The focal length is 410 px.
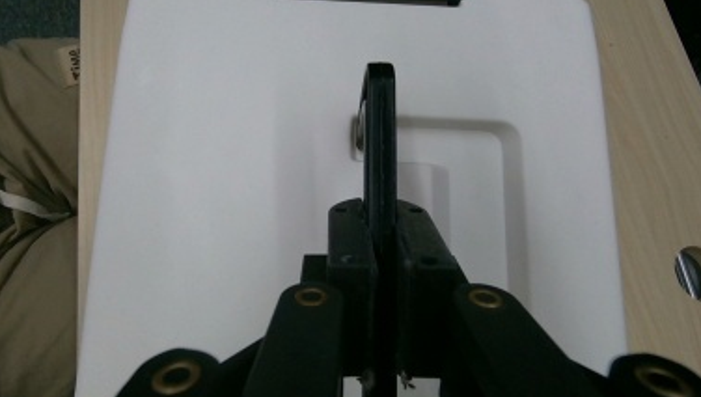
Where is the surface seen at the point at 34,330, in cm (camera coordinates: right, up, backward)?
(-28.6, -12.0, -34.9)

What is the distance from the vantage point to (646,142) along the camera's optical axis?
0.410 meters

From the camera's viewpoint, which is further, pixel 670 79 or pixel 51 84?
pixel 670 79

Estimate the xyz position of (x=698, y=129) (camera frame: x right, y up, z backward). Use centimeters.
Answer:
(35.1, 7.0, -42.4)

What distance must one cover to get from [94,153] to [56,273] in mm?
145

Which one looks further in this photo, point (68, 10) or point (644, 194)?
point (68, 10)

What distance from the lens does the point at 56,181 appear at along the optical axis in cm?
42.4

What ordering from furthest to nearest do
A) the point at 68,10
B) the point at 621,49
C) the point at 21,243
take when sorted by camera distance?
1. the point at 68,10
2. the point at 621,49
3. the point at 21,243

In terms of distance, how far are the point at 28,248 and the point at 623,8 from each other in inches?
26.60

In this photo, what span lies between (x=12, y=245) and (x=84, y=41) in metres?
0.215

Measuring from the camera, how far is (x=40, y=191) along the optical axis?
41.9 centimetres

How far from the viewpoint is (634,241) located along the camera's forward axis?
1.237ft

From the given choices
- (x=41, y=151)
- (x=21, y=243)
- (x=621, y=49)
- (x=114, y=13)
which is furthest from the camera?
(x=621, y=49)

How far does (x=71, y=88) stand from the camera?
0.407 metres

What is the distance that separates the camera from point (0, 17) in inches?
39.65

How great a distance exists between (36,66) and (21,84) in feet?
0.080

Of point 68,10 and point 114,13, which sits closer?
point 114,13

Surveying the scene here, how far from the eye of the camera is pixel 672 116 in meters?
0.424

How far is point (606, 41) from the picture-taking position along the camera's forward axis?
43.9 centimetres

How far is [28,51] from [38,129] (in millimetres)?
84

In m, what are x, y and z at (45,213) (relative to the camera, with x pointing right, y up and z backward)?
(-0.322, -0.016, -0.410)

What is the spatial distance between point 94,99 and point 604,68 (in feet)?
1.615

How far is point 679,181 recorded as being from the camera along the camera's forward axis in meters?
0.403
